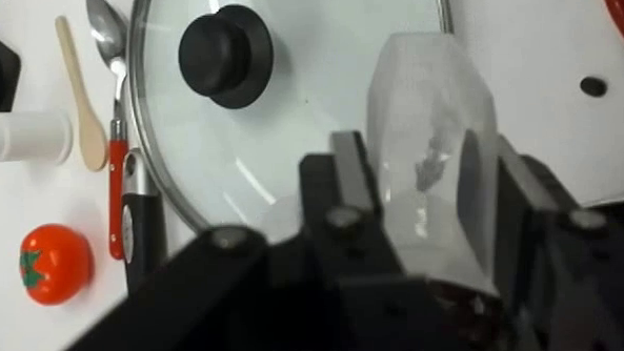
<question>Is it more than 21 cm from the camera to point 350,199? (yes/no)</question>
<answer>no</answer>
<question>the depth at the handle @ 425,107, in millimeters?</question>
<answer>168 mm</answer>
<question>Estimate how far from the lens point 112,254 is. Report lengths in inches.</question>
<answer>22.7 in</answer>
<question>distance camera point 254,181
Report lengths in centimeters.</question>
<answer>47.9 cm</answer>
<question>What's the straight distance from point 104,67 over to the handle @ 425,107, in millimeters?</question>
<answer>454 mm</answer>
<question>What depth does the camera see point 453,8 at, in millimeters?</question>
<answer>385 mm</answer>
